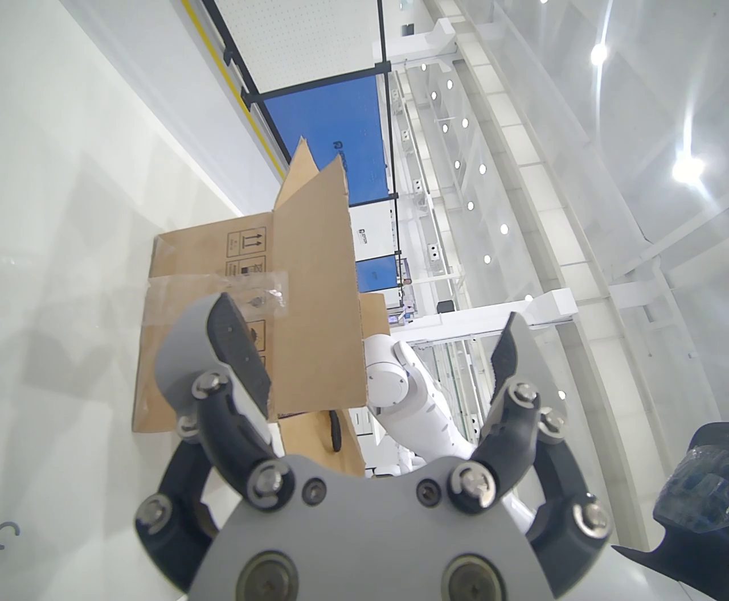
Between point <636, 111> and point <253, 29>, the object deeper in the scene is point <636, 111>.
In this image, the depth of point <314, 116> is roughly 2.25 m.
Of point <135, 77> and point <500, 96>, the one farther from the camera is point <500, 96>.
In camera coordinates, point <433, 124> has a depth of 7.20 m.
